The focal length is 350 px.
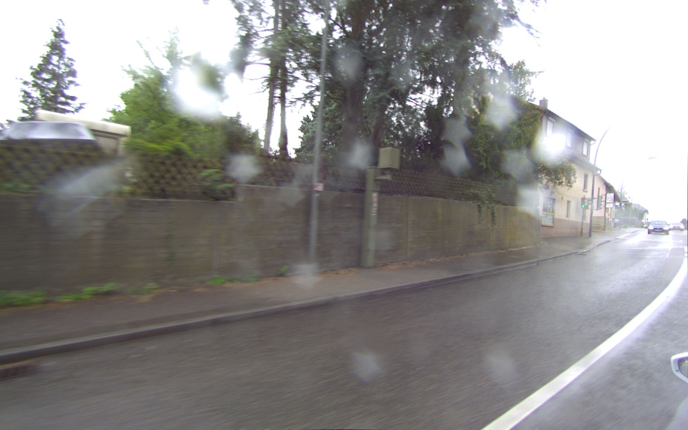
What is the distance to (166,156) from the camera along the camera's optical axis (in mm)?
6526

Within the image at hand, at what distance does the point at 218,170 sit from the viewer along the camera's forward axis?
7177 millimetres

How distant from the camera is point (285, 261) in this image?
8088 mm

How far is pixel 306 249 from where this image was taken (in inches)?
324

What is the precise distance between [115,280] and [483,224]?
13.1m

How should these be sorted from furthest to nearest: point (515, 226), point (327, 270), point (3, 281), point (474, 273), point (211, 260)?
point (515, 226)
point (474, 273)
point (327, 270)
point (211, 260)
point (3, 281)

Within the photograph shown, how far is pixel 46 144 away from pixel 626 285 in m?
11.8

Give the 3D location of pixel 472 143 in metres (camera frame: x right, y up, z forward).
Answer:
(5.65, 3.18, 15.83)

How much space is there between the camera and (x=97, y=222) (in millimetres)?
5823

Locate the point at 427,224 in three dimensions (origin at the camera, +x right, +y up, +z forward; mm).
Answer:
(2741, -208, 11955)

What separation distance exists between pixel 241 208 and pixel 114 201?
227 centimetres

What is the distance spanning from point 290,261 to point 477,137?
10.9m

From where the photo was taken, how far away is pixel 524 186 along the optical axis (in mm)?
18815

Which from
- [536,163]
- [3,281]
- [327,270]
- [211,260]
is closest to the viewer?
[3,281]

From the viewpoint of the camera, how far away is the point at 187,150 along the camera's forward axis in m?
6.95

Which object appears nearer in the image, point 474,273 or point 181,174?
point 181,174

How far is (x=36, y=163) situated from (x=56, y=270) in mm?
1603

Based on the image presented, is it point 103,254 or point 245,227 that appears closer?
point 103,254

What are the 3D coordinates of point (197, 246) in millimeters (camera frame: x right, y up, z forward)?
(-2886, -540, 6849)

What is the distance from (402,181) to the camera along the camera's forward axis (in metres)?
11.0

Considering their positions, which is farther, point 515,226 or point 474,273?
point 515,226

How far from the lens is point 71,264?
5588mm

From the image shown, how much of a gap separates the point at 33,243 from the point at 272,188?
4.12 metres
